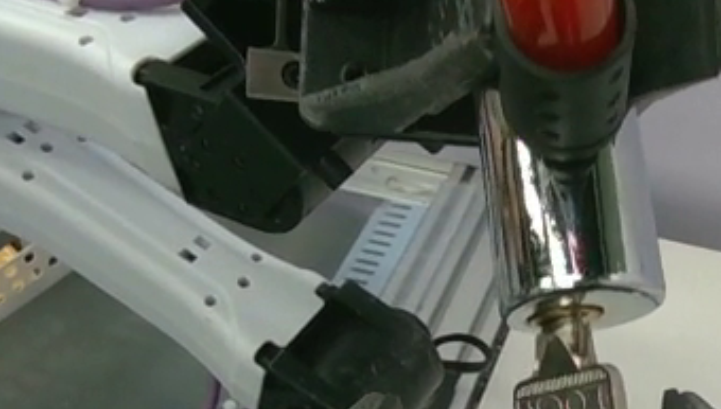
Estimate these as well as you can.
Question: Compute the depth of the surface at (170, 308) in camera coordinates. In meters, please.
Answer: Maybe 0.463 meters.

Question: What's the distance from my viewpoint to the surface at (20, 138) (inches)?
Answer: Depth: 19.1 inches.

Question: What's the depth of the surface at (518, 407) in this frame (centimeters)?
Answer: I'd say 12.9 centimeters.

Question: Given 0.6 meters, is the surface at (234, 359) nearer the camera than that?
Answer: yep

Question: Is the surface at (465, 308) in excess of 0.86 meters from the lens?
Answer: nope

